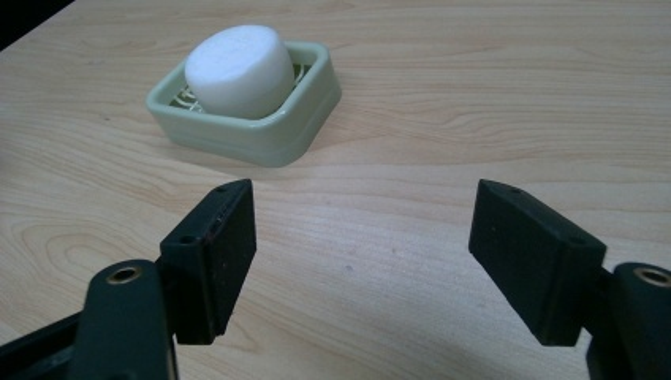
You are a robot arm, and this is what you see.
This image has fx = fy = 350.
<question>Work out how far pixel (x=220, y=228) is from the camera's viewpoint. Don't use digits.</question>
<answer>Three inches</answer>
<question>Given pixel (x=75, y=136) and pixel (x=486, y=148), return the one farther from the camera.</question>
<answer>Pixel (x=75, y=136)</answer>
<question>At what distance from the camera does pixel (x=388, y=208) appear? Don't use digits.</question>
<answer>Seven inches</answer>
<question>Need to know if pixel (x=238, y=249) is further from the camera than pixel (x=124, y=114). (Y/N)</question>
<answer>N</answer>
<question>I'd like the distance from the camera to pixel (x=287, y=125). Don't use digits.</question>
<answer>Eight inches</answer>
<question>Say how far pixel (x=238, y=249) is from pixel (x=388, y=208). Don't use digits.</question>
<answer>Four inches</answer>
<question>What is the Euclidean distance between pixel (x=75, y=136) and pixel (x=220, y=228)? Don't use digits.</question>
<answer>Twelve inches</answer>
